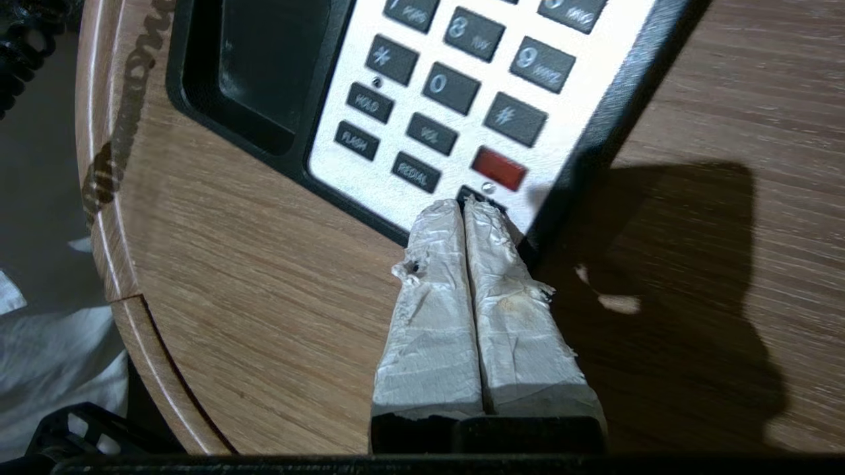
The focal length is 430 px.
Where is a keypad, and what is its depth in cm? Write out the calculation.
Location: (473, 31)
Opposite edges: (449, 23), (498, 45)
Size in pixels = sqrt((498 - 449)**2 + (45 - 23)**2) = 54 px
Actual size ~ 1.4 cm
Depth = focal length * actual size / size in pixels = 430 * 1.4 / 54 = 11.1 cm
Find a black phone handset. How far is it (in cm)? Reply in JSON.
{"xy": [39, 24], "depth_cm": 18.3}
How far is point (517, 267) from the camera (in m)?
0.095
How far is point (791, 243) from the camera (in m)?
0.122
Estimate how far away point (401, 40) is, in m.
0.118
